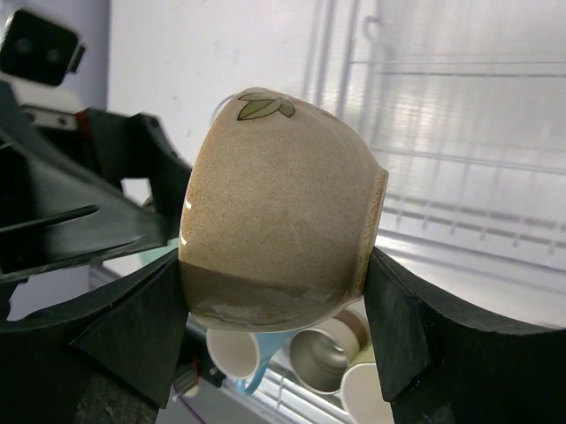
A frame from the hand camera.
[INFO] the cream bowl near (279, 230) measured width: 6.8 centimeters
